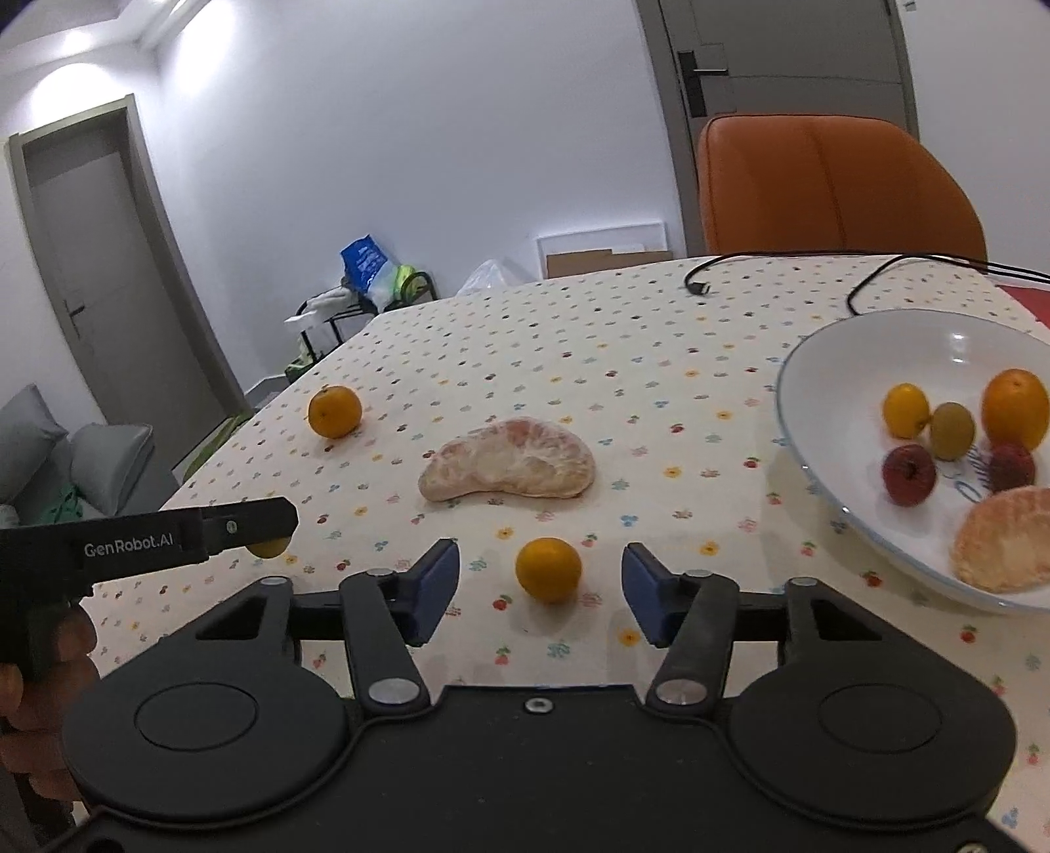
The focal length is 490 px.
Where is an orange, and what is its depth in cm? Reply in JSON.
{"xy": [548, 567], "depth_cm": 17.0}
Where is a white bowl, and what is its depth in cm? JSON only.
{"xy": [837, 377], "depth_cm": 20.9}
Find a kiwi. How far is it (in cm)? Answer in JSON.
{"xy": [953, 430], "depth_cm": 15.8}
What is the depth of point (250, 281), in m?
2.17
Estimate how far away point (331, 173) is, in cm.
171.4
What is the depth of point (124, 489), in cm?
104.7
